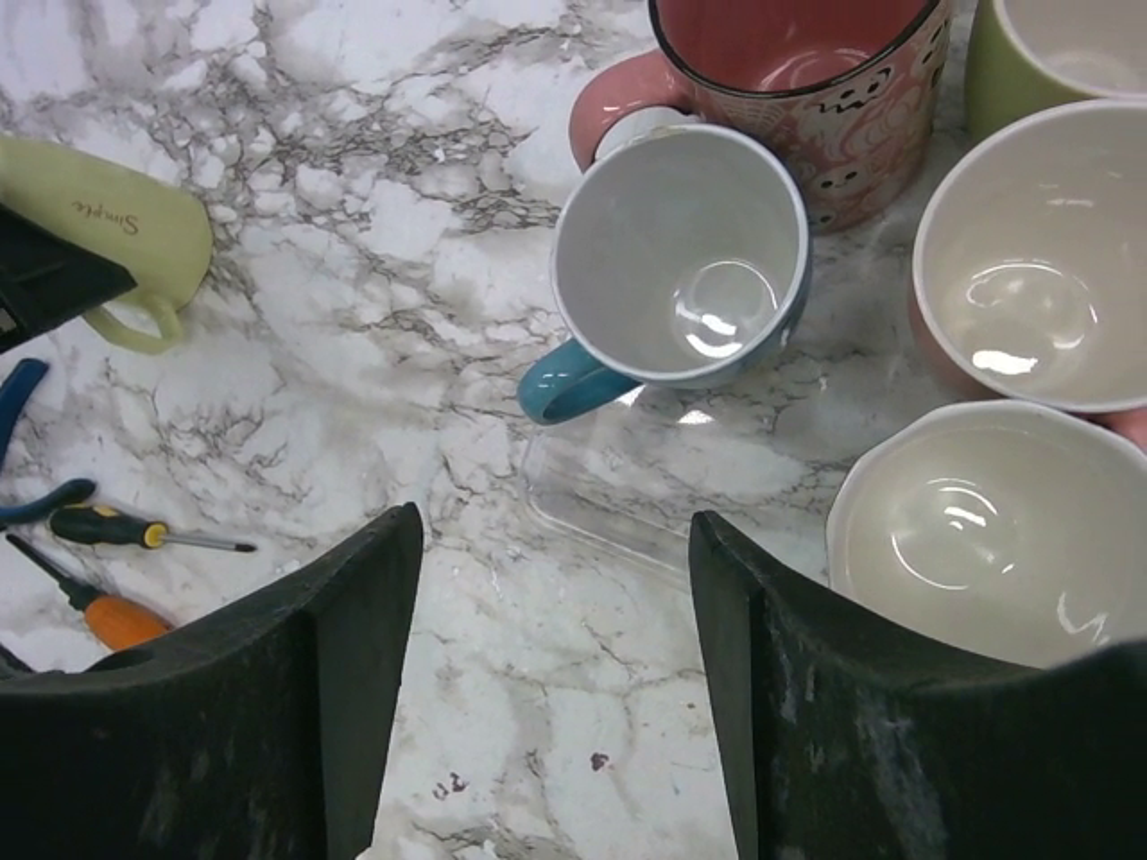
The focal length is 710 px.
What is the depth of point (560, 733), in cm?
33.5
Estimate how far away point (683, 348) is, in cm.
30.8
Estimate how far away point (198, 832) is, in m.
0.067
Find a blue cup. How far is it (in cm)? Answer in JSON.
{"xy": [672, 269], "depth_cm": 29.7}
